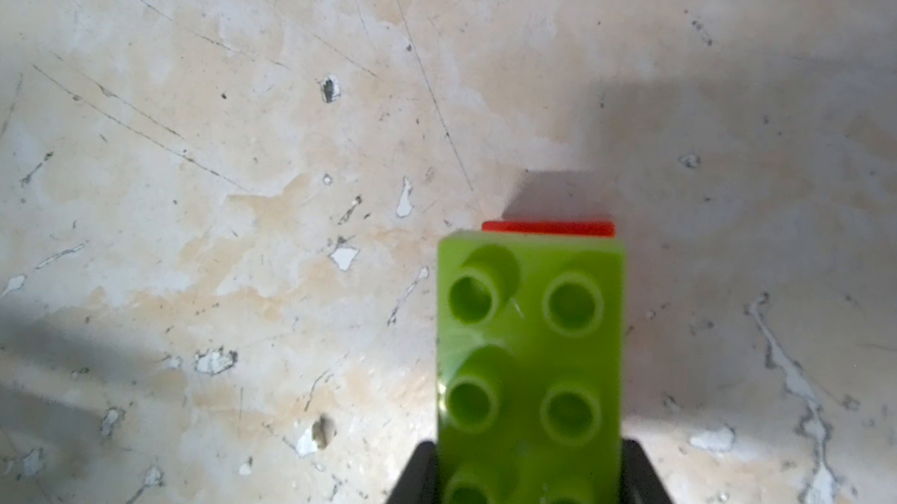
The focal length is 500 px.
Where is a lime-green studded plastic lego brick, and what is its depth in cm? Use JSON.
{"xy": [528, 292], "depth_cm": 7.6}
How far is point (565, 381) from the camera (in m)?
0.074
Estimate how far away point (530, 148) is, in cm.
13.3
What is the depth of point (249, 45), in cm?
14.8
